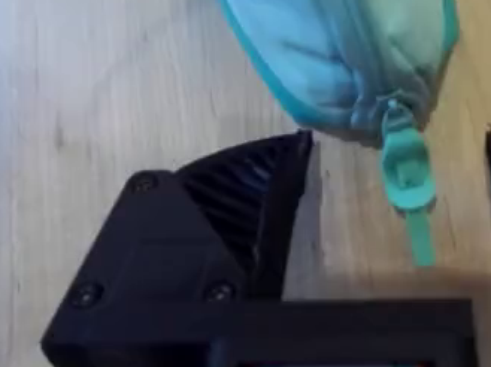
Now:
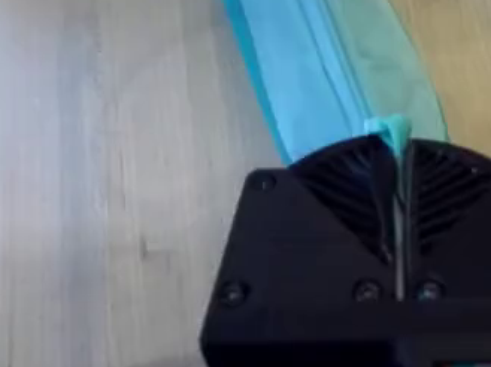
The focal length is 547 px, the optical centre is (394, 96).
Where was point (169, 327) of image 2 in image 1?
[87, 232]
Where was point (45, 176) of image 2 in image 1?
out of view
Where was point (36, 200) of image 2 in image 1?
out of view
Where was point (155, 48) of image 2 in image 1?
out of view
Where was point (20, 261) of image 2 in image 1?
out of view
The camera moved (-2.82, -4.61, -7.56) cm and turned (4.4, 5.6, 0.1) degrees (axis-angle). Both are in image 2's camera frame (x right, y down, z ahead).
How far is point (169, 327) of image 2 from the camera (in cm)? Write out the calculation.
In image 1: (87, 232)
Lens distortion: small
Without the rotation = (87, 232) rotated by (-4.4, -5.6, -0.1) degrees = (4, 289)
Disparity in x = 4 - 169 = -165 px
Pixels from centre = 4 - 394 = -390 px
Depth = (focal length * move right - pixels from centre * move ahead) / disparity = (547 * (-2.82) - (-390) * (-7.56)) / (-165) = (-1542.54 - 2948.4) / (-165) = -4490.94 / (-165) = 27.2 cm
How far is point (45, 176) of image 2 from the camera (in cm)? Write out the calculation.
In image 1: out of view, so can't triangulate
Estimated depth ~ 28.8 cm
